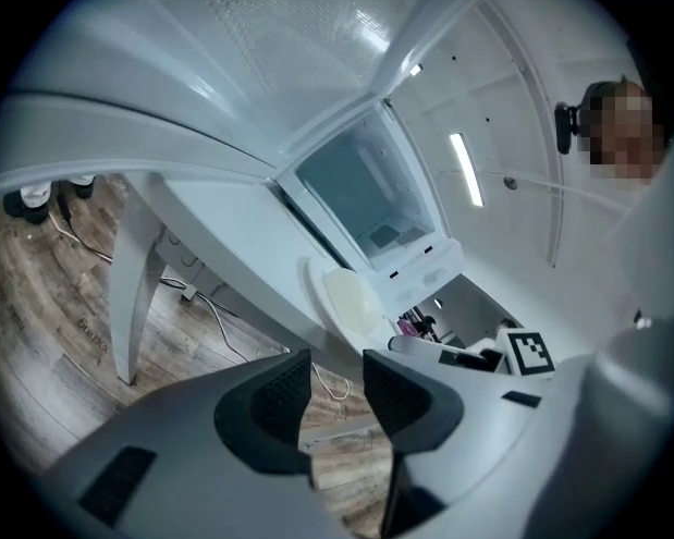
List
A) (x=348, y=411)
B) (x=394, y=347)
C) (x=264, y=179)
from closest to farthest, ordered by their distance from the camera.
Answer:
(x=394, y=347) < (x=264, y=179) < (x=348, y=411)

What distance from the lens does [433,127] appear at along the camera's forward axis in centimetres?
248.6

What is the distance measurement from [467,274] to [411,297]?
122.23 inches

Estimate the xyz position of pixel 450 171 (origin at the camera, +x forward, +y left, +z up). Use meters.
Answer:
(2.866, -2.490, 2.152)

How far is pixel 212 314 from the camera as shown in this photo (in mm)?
757

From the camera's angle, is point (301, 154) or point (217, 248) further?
point (301, 154)

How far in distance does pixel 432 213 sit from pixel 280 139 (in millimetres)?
317

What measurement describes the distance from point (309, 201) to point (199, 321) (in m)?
0.86

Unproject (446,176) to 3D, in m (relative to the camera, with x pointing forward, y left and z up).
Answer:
(2.999, -2.478, 2.084)

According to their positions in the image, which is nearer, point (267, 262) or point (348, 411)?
point (267, 262)

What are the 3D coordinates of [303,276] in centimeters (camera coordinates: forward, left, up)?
(16.1, 3.4, -0.7)

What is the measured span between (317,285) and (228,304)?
0.09 m

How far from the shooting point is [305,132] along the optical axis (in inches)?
6.75

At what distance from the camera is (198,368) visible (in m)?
0.54

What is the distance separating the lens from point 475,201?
2101 millimetres

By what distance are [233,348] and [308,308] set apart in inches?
35.36

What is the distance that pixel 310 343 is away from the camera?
0.439ft

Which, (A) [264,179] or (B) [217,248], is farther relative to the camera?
(A) [264,179]

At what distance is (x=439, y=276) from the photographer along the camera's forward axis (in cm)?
35.9

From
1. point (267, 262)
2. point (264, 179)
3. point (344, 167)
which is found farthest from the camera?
point (344, 167)

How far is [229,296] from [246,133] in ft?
0.44

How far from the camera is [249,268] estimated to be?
97mm

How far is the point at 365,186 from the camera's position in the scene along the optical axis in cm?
49.3
